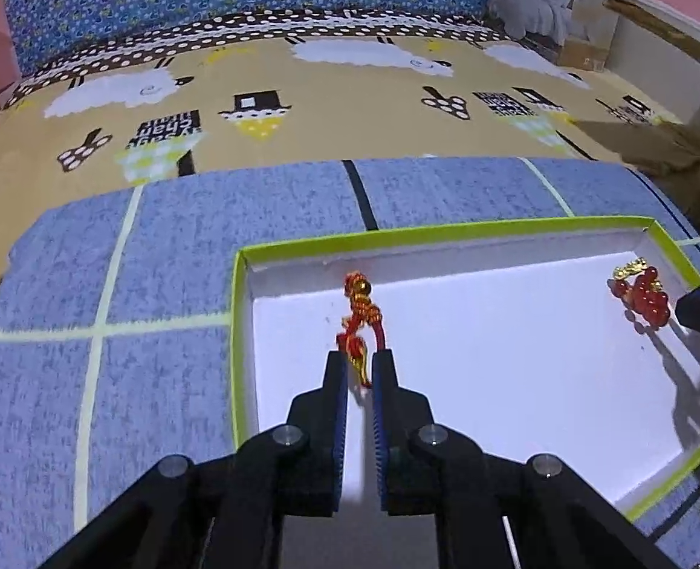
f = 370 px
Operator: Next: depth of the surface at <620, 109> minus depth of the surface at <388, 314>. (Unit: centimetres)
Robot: 50.4 cm
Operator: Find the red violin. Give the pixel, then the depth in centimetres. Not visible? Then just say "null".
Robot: null
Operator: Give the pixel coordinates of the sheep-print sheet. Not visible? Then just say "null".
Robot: <303, 104>
